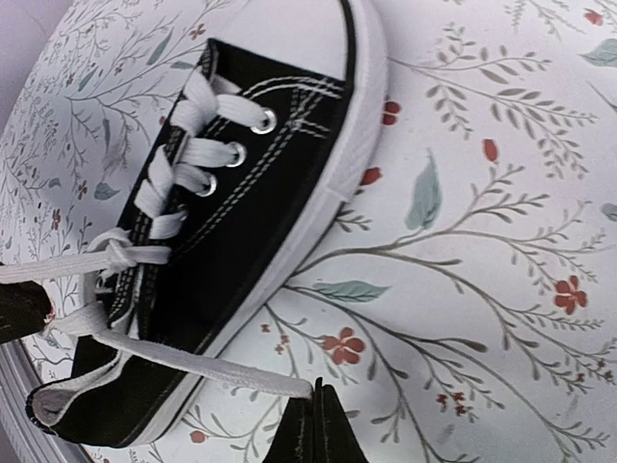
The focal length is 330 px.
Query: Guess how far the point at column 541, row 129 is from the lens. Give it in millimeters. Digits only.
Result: 104
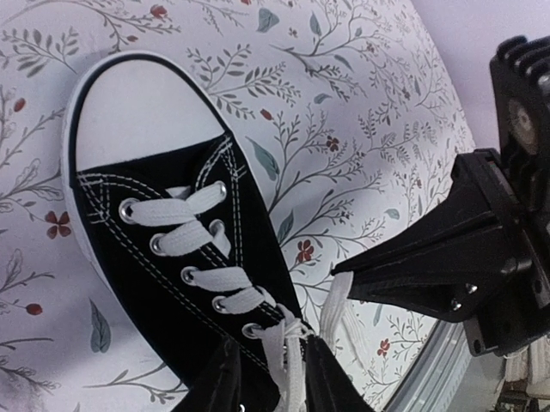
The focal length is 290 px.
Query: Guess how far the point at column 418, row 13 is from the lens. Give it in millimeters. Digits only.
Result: 466
